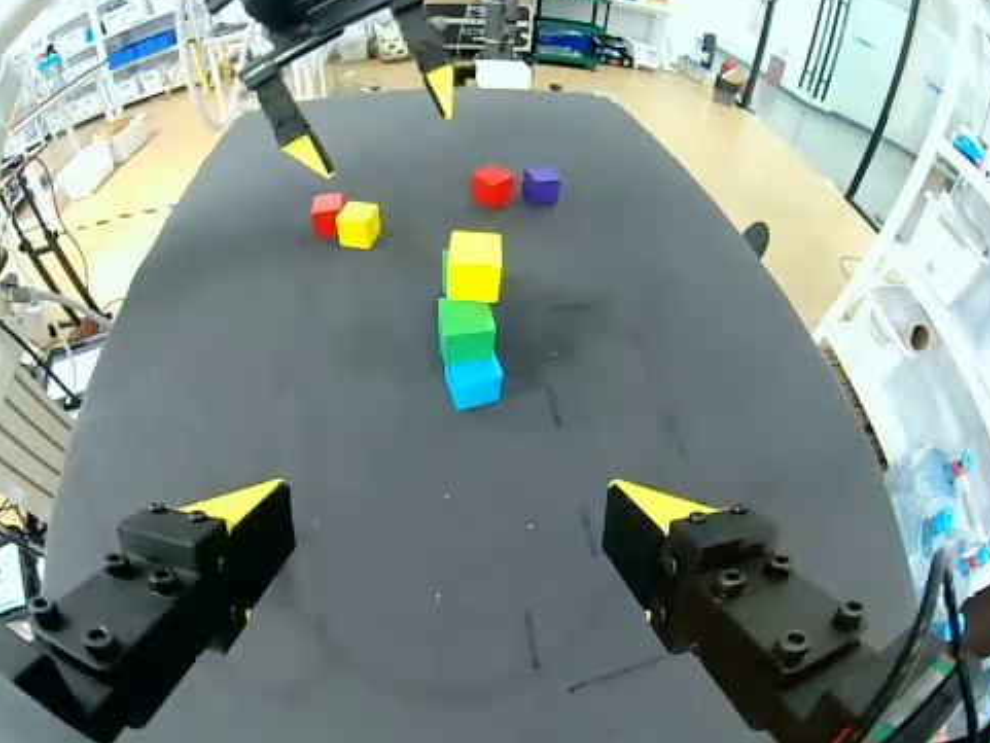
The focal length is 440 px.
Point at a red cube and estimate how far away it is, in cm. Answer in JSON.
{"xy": [495, 184], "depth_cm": 41.2}
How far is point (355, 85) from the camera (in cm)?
278.8
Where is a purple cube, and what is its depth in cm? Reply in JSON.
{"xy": [540, 180], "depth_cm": 42.1}
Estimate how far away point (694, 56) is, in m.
3.501
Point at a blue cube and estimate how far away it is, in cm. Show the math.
Pixel: (476, 381)
Edge pixels: (449, 389), (504, 378)
Size in pixels = sqrt((504 - 449)**2 + (389 - 378)**2) = 56 px
Physical size ~ 3.4 cm
Distance from the camera = focal length * physical size / size in pixels = 440 * 3.4 / 56 = 26.7 cm
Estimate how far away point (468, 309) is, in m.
0.259
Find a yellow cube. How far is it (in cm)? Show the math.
Pixel: (476, 252)
Edge pixels: (474, 233), (474, 301)
Size in pixels = 301 - 233 = 68 px
Physical size ~ 4.1 cm
Distance from the camera = focal length * physical size / size in pixels = 440 * 4.1 / 68 = 26.5 cm
